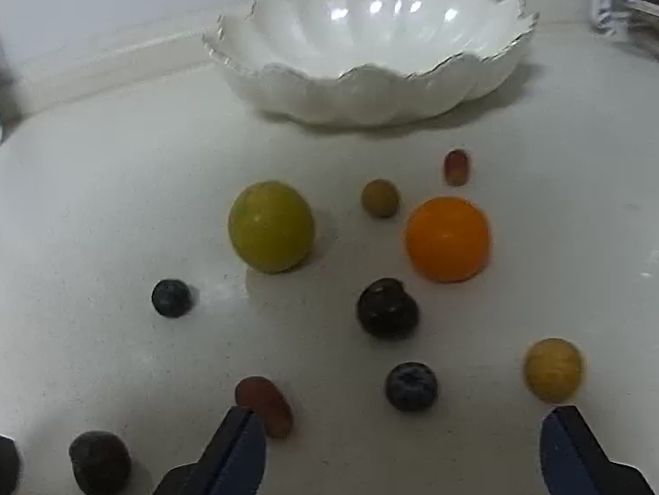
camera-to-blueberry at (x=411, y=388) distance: 0.219 metres
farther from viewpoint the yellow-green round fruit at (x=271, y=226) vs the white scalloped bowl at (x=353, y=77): the white scalloped bowl
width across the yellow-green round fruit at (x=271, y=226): 0.049 metres
